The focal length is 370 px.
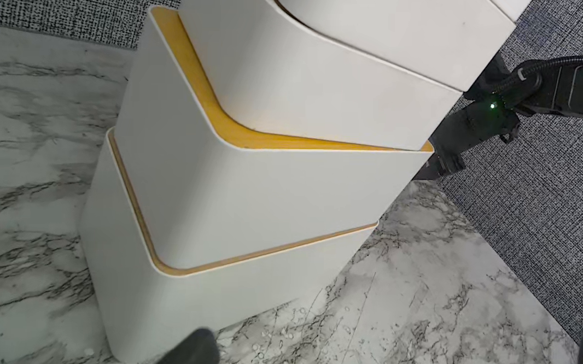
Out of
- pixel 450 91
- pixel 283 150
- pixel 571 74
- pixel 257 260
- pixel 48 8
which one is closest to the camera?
pixel 283 150

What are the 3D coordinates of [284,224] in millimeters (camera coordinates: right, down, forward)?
(-2, 26, 263)

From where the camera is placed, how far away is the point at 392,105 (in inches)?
9.07

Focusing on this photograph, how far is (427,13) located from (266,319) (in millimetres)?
283

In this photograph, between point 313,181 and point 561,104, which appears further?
point 561,104

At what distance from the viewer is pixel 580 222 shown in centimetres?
58.4

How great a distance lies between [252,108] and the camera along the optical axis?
0.19 metres

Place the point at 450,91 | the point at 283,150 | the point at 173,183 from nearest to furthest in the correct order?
1. the point at 283,150
2. the point at 173,183
3. the point at 450,91

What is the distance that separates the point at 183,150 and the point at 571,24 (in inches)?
28.01

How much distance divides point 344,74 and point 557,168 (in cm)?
63.0

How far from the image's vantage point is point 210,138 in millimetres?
191

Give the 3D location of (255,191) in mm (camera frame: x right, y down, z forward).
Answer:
(-17, 4, 217)

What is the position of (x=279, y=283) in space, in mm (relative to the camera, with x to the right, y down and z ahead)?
(-6, 79, 332)

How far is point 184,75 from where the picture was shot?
0.688ft

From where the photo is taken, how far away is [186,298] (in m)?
0.27

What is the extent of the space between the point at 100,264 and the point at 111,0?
379mm

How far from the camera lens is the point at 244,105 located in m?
0.19

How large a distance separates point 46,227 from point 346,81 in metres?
0.27

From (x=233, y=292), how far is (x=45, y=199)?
175 millimetres

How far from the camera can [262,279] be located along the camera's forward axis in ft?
1.00

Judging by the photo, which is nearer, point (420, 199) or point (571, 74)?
point (571, 74)

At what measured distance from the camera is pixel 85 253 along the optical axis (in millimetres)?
339

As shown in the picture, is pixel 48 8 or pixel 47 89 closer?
pixel 47 89
